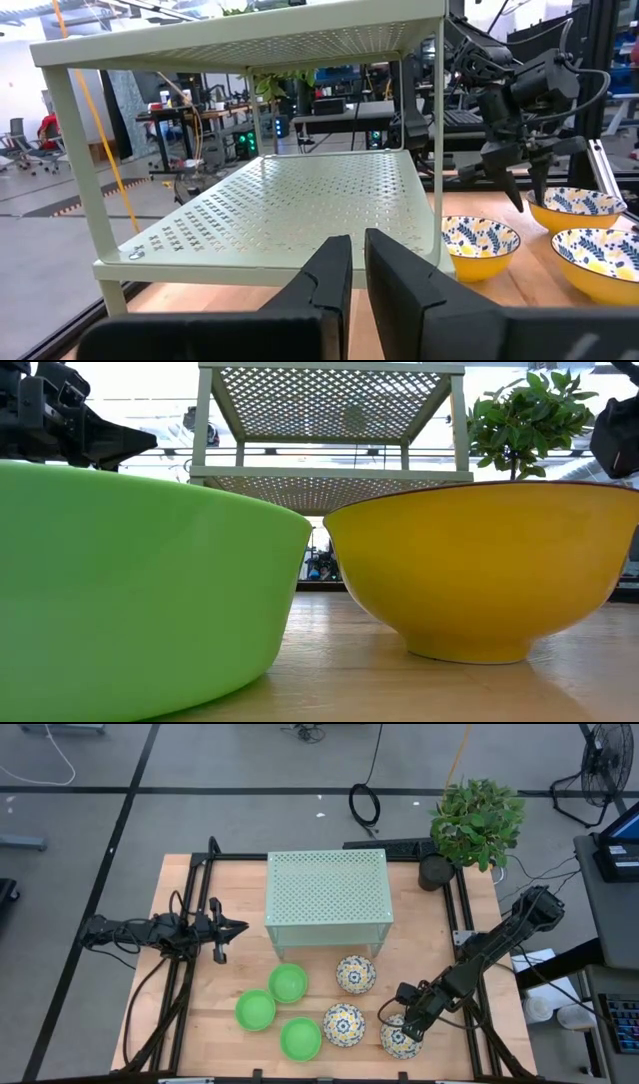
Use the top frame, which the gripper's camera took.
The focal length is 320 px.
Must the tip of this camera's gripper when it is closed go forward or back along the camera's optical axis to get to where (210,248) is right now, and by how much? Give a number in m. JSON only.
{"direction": "forward", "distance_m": 0.113}

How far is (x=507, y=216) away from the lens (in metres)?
0.58

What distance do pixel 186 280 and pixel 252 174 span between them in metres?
0.21

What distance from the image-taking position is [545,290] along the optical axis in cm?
38.2

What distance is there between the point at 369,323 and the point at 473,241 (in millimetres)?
203

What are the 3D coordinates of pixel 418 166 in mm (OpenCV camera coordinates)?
(242, -42, 807)

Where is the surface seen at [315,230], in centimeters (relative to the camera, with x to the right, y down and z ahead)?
(-0.5, 3.4, 23.7)

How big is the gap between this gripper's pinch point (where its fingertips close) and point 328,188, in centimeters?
21.9

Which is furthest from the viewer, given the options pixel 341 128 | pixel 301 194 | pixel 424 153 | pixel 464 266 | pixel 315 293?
pixel 341 128

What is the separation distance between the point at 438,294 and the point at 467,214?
1.985ft

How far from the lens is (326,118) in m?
1.16

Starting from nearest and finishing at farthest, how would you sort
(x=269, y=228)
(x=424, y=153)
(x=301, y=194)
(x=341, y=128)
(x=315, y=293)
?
(x=315, y=293) < (x=269, y=228) < (x=301, y=194) < (x=424, y=153) < (x=341, y=128)

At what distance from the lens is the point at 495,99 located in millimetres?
486

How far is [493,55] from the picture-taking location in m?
0.50

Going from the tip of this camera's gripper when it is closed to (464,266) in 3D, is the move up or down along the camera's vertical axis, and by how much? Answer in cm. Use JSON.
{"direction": "down", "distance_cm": 7.9}

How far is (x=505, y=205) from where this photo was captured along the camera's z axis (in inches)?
24.80

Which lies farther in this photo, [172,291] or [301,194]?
[172,291]

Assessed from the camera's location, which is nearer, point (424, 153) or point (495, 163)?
point (495, 163)

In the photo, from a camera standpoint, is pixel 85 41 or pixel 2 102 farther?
pixel 2 102

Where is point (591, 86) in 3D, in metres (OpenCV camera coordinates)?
(0.512, -0.184, 0.607)

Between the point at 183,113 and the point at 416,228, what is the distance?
3.70 meters

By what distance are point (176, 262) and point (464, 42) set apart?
52.9cm

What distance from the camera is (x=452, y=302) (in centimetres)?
5.8

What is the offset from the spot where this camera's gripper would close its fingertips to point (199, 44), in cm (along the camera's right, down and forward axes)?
(-7.2, -8.9, 5.3)

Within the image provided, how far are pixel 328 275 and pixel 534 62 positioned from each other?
1.709 ft

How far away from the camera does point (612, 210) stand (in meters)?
0.49

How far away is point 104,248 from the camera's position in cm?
22.5
